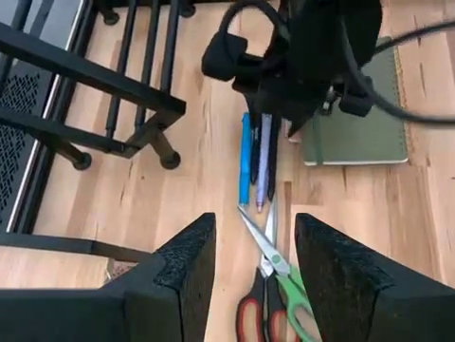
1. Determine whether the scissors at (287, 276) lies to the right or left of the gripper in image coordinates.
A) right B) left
A
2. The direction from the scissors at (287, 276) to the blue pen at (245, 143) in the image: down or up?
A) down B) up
B
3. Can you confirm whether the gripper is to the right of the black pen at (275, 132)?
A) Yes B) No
B
